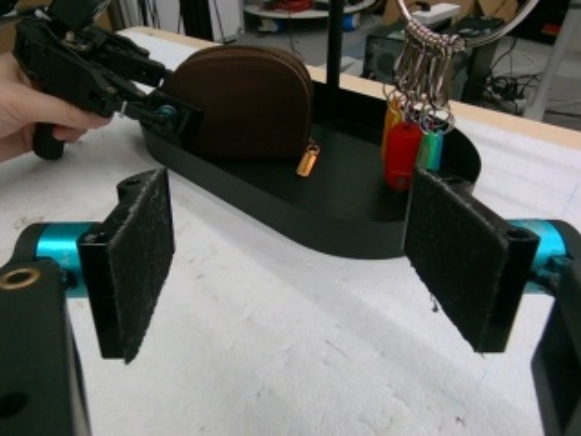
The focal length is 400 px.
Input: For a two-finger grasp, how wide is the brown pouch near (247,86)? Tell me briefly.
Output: About 9.2 cm.
